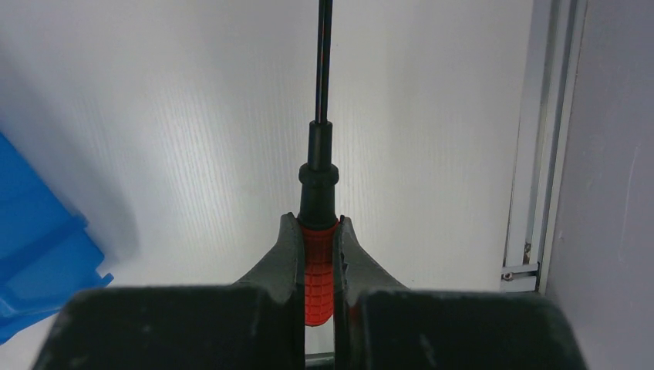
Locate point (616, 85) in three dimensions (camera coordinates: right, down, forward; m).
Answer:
(0.262, -0.090, 0.297)

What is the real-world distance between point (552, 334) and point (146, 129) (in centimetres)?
34.6

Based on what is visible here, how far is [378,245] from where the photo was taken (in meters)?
0.371

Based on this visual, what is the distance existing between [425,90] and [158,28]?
247mm

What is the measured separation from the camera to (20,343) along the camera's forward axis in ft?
1.207

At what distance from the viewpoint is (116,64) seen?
294 mm

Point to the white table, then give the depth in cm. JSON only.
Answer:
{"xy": [193, 116], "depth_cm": 31.3}

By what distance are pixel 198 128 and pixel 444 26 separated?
0.809 ft

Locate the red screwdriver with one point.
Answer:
(318,263)

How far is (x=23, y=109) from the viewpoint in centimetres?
30.1

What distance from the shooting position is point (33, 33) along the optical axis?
0.282 metres

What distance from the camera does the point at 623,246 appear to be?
31.1cm

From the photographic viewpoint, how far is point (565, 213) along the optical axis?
0.375 meters

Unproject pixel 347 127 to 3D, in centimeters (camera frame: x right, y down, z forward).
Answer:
(2.2, -5.7, 32.6)

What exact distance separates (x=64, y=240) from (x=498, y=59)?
449mm

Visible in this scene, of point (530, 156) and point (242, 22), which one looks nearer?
point (242, 22)

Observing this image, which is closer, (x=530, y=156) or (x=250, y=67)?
(x=250, y=67)

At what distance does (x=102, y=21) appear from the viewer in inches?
11.11
